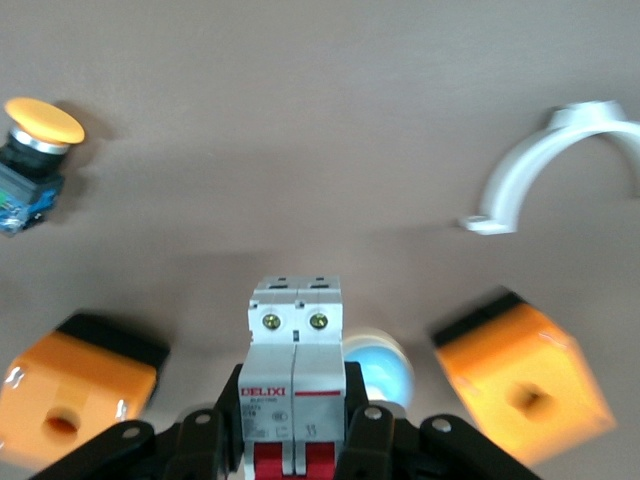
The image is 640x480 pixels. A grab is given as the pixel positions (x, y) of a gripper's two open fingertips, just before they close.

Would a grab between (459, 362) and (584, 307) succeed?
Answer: No

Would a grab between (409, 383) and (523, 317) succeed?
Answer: No

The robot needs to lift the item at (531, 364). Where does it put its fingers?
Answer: [[444, 381], [557, 321]]

